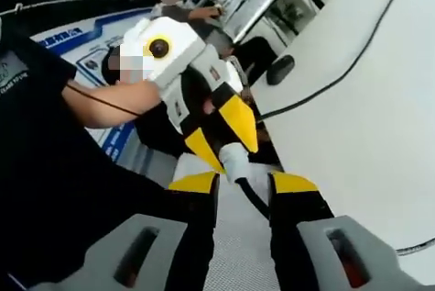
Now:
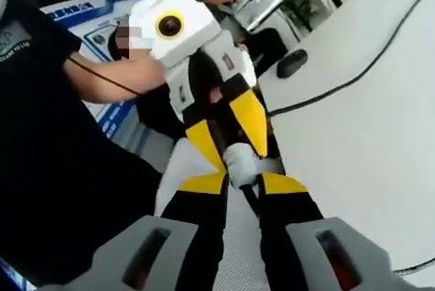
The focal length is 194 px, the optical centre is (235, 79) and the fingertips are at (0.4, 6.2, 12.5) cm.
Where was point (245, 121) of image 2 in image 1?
[235, 123]
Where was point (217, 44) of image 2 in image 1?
[203, 59]
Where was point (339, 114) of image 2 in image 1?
[329, 112]
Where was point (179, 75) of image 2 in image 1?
[173, 93]
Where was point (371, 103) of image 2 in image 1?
[359, 97]
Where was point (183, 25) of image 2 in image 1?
[171, 46]
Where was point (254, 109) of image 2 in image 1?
[241, 111]
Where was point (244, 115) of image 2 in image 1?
[232, 118]
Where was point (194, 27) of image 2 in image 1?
[181, 46]
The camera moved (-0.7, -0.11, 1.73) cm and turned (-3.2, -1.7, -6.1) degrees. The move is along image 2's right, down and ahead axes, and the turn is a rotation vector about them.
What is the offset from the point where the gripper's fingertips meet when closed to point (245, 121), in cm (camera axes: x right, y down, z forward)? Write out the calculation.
Same point in image 1: (235, 123)
Lens distortion: small
With the camera's turn undone = (235, 123) rotated by (3.2, 1.7, 6.1) degrees = (237, 112)
Disparity in y = 112 − 121 = -9 px, too small to triangulate
Estimated depth ≈ 14.7 cm
Right of the camera = (x − centre x) × depth / focal length = (245 − 235) × 14.7 / 194 = 0.8 cm
Down from the camera = (y − centre y) × depth / focal length = (121 − 79) × 14.7 / 194 = 3.2 cm
Offset = (right, down, depth) − fingertips = (0.8, 3.2, 14.7) − (0.4, 6.2, 12.5) = (0.4, -3.0, 2.2) cm
Is that point where the fingertips would close? no
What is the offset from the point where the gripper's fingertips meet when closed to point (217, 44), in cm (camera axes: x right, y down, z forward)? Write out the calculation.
Same point in image 1: (203, 59)
Lens distortion: small
With the camera's turn undone = (203, 59) rotated by (3.2, 1.7, 6.1) degrees = (212, 45)
Disparity in x = 212 − 217 = -5 px, too small to triangulate
Estimated depth ≈ 19.2 cm
Right of the camera = (x − centre x) × depth / focal length = (217 − 235) × 19.2 / 194 = -1.8 cm
Down from the camera = (y − centre y) × depth / focal length = (44 − 79) × 19.2 / 194 = -3.5 cm
Offset = (right, down, depth) − fingertips = (-1.8, -3.5, 19.2) − (0.4, 6.2, 12.5) = (-2.2, -9.7, 6.7) cm
Is that point where the fingertips would close? no
